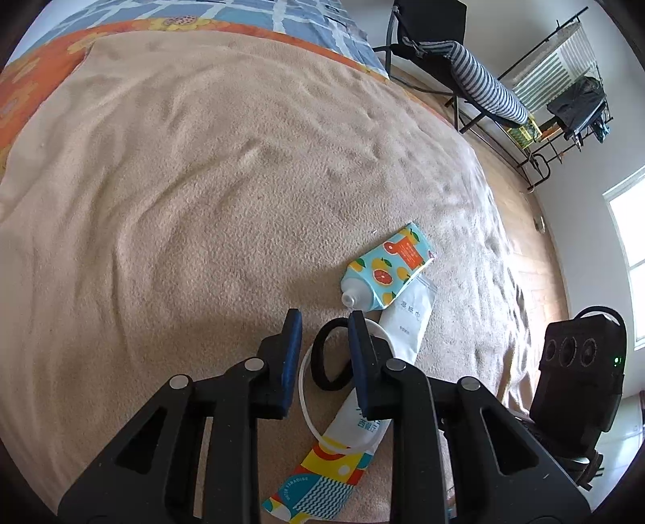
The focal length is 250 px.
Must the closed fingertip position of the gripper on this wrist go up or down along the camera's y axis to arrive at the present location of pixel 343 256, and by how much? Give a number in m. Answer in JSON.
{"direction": "up", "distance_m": 0.033}

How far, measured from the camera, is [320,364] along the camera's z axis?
5.00 inches

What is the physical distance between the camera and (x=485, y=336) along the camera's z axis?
0.217m

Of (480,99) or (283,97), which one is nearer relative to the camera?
(283,97)

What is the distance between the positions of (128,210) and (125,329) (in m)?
0.065

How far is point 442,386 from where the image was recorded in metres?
0.067

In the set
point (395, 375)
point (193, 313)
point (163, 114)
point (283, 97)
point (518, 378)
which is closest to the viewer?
point (395, 375)

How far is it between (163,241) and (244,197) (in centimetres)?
5.6

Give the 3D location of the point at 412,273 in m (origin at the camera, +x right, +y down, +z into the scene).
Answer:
(0.064, 0.014, 0.173)

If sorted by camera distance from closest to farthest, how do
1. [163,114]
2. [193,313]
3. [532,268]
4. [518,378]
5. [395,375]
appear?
[395,375]
[193,313]
[163,114]
[518,378]
[532,268]

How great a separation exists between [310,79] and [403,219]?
0.181 metres

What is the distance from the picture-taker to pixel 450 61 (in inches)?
21.16

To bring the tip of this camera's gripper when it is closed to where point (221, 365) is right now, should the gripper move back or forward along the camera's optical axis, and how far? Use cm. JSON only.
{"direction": "back", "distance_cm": 2.3}

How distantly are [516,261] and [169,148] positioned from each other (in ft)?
5.019

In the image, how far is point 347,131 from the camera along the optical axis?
0.696 feet

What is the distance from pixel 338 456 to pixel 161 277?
0.433 ft

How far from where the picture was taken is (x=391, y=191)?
0.682 feet

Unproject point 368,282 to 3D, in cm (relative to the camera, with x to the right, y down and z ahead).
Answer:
(2.6, 1.6, 14.5)

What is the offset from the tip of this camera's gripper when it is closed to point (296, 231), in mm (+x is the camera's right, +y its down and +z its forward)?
(-17, -49, 22)

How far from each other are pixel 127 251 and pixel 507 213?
1.740 m

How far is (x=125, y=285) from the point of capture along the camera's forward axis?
95 millimetres

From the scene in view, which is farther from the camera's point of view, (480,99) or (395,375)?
(480,99)

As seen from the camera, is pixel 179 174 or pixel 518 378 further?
pixel 518 378

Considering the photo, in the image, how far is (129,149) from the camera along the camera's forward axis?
0.370 feet

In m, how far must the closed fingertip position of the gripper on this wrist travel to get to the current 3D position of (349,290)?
0.026

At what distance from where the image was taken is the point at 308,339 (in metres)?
0.134

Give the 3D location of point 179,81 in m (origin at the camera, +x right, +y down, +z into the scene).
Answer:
(-0.120, -0.144, 0.143)
